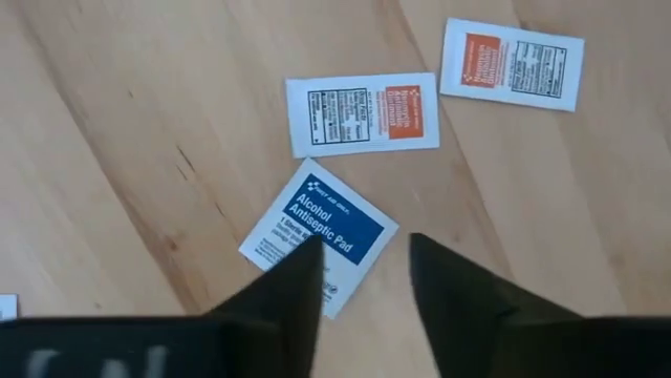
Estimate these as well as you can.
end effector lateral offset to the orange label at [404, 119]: Right 2 cm.
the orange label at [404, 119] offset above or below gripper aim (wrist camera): Up 4 cm.
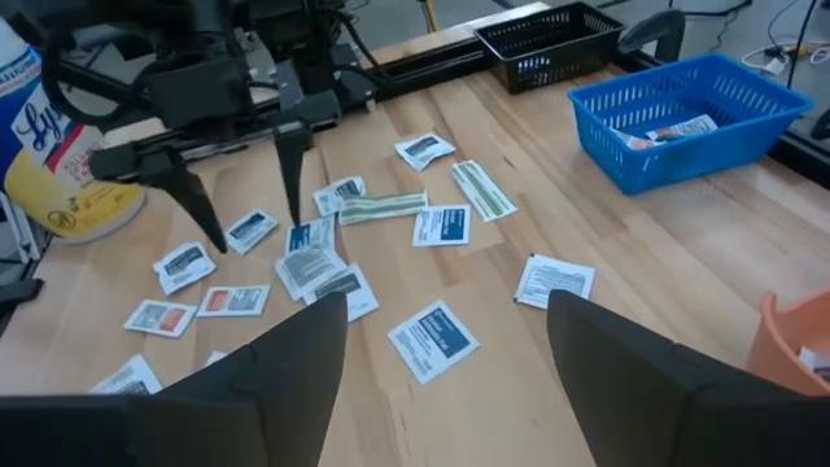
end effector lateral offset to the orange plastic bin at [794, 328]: Right 20 cm.
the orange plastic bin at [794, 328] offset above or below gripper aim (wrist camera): Down 8 cm.
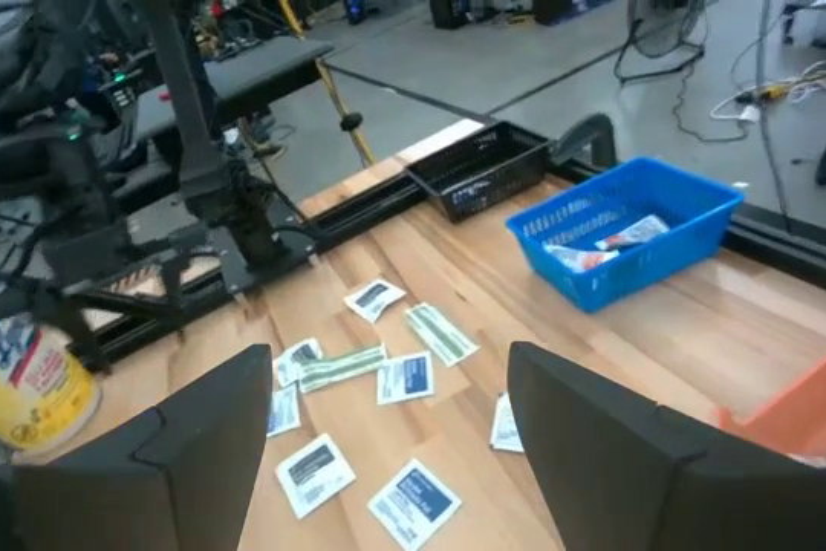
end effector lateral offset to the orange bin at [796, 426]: Right 24 cm.
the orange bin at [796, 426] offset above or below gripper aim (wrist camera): Down 12 cm.
